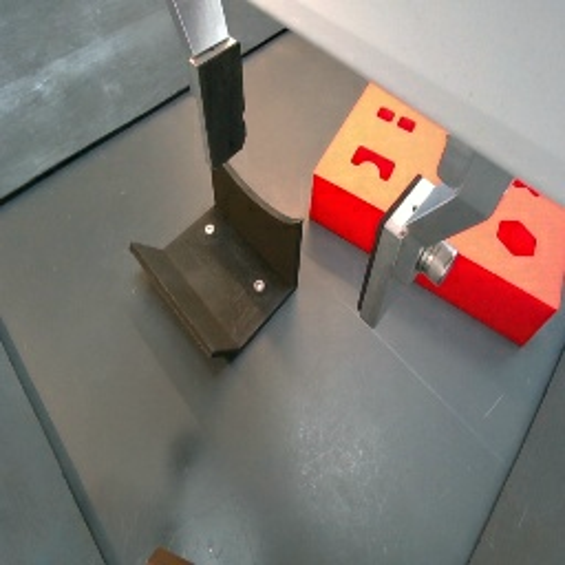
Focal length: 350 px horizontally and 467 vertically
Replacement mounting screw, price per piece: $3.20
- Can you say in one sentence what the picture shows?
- Two gripper fingers reach over a grey surface where a dark bracket-like holder with two screws sits near a bright red and orange block.
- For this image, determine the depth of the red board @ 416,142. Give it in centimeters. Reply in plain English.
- The red board @ 416,142 sits 36.9 cm from the camera.
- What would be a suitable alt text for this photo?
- A robot gripper above a grey surface with a dark curved holder and a red-orange block with cut-out shapes.
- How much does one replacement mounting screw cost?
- $3.20 per piece
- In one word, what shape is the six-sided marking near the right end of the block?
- Hexagon
